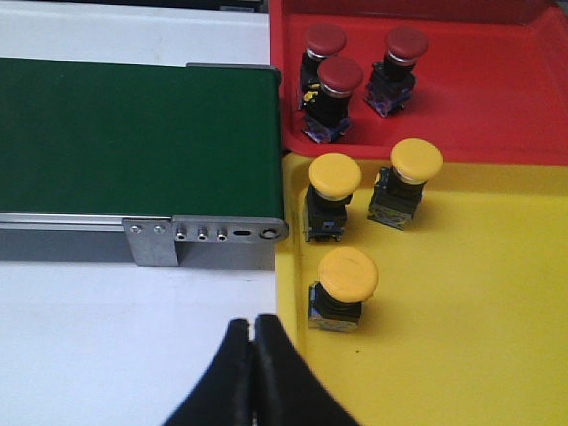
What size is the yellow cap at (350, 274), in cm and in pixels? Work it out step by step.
Actual size ≈ 3.6 cm
Opposite edges: (319, 274), (377, 274)
Apparent size = 377 - 319 = 58 px
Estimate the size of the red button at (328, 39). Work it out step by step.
Actual size ≈ 3.5 cm
Opposite edges: (305, 39), (346, 39)
Apparent size = 346 - 305 = 41 px
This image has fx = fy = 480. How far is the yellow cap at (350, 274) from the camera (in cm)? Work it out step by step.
Distance = focal length · actual size / apparent size = 480 · 3.6 / 58 = 29.8 cm
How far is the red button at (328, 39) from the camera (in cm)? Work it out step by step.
Distance = focal length · actual size / apparent size = 480 · 3.5 / 41 = 41.0 cm
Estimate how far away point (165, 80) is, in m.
0.392
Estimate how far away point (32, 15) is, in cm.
54.1
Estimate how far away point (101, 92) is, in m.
0.381
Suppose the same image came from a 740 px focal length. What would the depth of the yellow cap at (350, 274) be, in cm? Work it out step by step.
Distance = focal length · actual size / apparent size = 740 · 3.6 / 58 = 45.9 cm
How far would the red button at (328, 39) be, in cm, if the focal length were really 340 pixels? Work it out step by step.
Distance = focal length · actual size / apparent size = 340 · 3.5 / 41 = 29.0 cm
